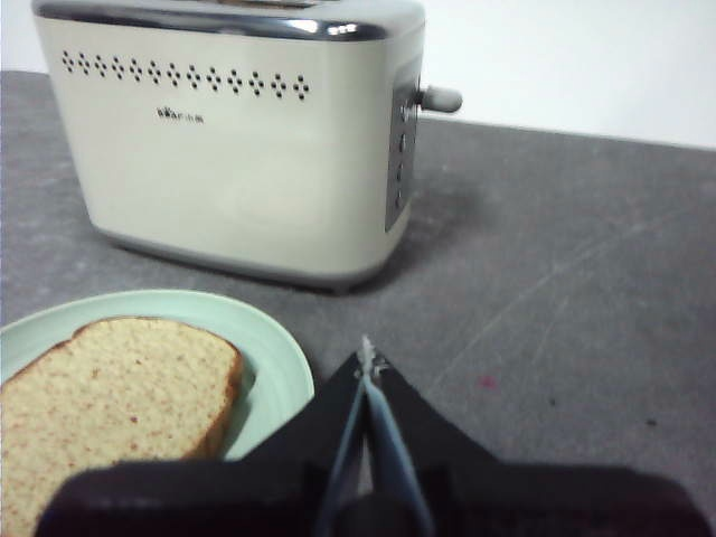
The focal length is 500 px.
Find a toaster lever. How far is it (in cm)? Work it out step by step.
Pixel: (439, 100)
Opposite edges: (418, 96), (462, 103)
Size in pixels = sqrt((462 - 418)**2 + (103 - 96)**2) = 45 px
Physical size ~ 3.1 cm
Distance = focal length * physical size / size in pixels = 500 * 3.1 / 45 = 34.4 cm
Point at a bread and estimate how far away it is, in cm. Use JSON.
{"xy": [102, 392], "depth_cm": 25.3}
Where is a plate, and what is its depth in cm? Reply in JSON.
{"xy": [282, 373], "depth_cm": 28.2}
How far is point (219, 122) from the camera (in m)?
0.304
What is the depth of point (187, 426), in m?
0.239
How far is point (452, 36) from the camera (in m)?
0.679
